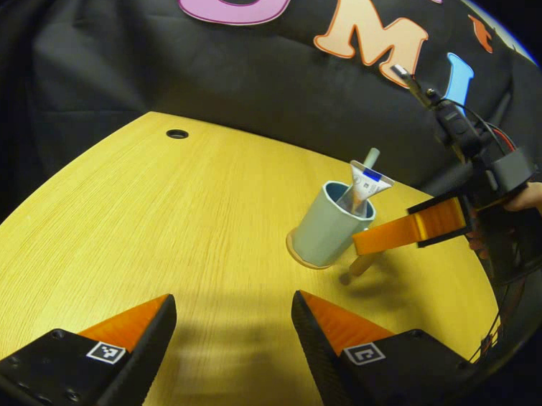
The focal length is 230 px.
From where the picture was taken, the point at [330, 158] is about 659 millimetres away.
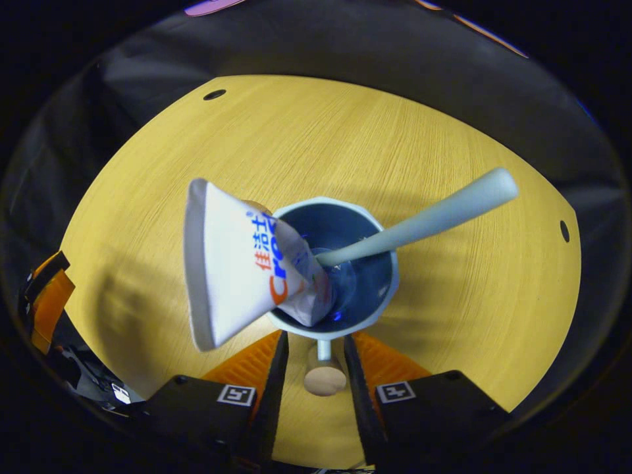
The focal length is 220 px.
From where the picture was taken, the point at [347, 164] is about 230 millimetres away.
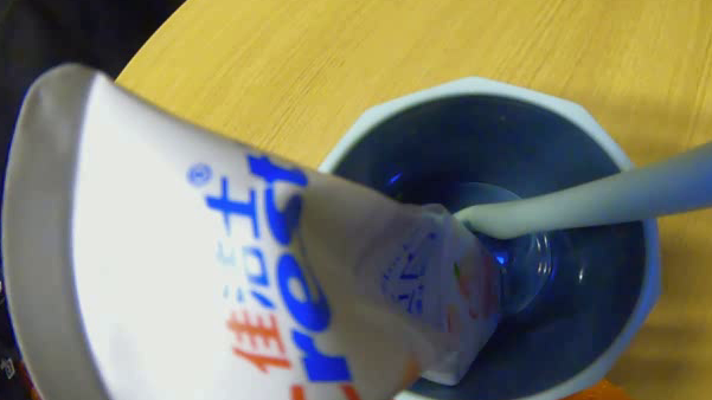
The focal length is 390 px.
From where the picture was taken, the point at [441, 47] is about 235 millimetres away.
